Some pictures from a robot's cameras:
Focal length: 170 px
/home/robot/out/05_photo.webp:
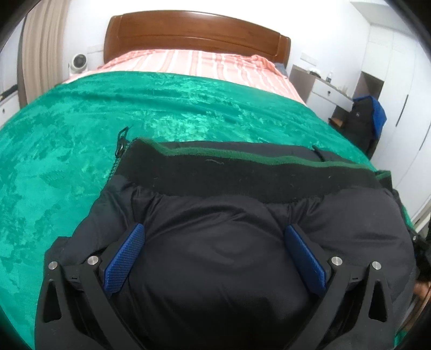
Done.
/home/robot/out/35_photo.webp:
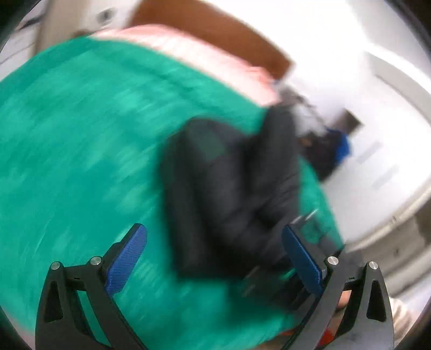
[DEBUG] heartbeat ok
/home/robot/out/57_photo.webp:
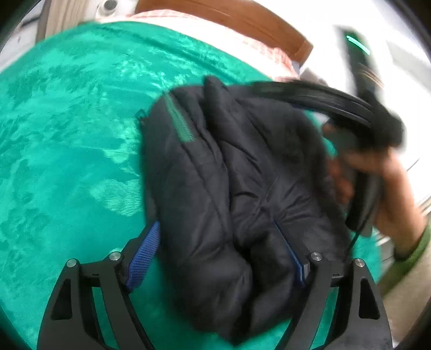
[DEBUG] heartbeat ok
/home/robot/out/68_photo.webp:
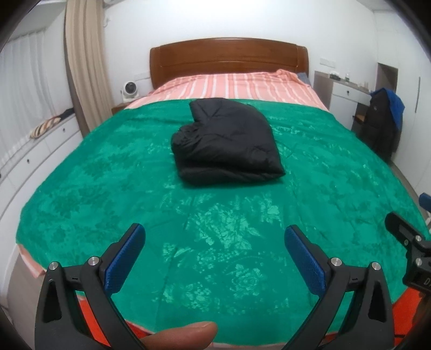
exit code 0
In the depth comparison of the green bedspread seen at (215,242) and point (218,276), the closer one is point (218,276).
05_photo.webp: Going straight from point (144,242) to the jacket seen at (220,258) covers 54 millimetres.
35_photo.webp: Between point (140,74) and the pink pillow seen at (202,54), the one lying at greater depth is the pink pillow seen at (202,54).
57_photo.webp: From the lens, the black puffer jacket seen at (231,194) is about 128 millimetres away.
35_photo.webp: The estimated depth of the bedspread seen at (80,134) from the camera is 248 millimetres.
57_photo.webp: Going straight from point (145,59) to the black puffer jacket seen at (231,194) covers 445 millimetres.
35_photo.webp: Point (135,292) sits 170 millimetres from the camera.
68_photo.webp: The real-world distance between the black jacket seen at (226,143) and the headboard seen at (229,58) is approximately 1677 millimetres.
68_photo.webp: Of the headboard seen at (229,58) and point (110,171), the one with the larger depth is the headboard seen at (229,58).
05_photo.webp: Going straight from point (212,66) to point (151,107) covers 976 millimetres.
